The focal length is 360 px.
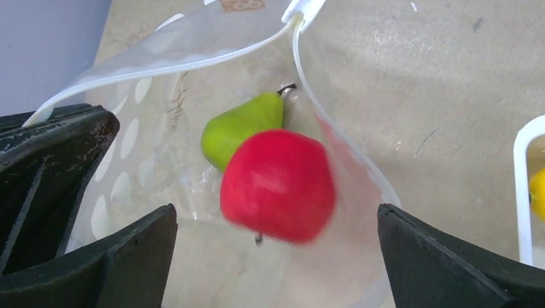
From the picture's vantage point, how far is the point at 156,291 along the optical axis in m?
0.124

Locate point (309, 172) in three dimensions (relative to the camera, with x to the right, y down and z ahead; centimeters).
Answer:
(2.4, 1.2, 23.7)

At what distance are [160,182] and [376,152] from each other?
0.854 feet

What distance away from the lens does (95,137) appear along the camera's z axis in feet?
0.435

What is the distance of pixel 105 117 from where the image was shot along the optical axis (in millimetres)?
136

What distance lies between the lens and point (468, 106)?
0.905 feet

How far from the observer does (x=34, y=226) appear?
119 millimetres

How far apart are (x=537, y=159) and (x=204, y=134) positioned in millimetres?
245

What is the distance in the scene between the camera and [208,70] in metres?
0.415

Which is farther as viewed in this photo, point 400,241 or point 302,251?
point 302,251

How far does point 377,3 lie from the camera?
12.59 inches

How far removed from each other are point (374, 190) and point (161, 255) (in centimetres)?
21.9

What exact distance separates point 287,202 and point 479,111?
16.8 cm

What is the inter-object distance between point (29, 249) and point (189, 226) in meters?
0.294

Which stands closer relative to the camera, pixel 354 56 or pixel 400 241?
pixel 400 241

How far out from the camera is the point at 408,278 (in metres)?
0.114

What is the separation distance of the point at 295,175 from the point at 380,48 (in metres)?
0.158

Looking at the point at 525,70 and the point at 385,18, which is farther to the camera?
the point at 385,18

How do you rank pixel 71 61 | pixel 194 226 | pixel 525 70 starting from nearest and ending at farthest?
1. pixel 525 70
2. pixel 194 226
3. pixel 71 61

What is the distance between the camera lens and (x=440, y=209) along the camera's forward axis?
0.280 m

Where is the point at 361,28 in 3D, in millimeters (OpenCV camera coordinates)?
(81, -114, 326)

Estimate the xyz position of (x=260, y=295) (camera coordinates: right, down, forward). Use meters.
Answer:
(-0.012, 0.141, 0.357)

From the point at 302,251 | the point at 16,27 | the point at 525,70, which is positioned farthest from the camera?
the point at 16,27
